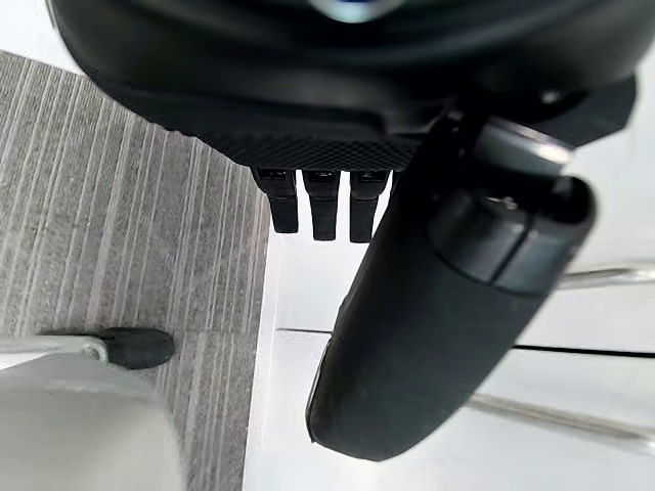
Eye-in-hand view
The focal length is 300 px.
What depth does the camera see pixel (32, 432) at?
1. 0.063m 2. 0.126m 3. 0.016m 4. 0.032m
2.
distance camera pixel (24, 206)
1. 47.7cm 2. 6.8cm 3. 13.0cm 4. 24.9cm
1.
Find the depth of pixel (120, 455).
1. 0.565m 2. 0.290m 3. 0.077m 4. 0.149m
4.
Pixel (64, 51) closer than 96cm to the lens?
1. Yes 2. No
1.
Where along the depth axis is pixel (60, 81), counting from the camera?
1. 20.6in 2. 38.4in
1.
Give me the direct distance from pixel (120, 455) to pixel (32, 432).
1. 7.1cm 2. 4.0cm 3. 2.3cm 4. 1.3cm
2.
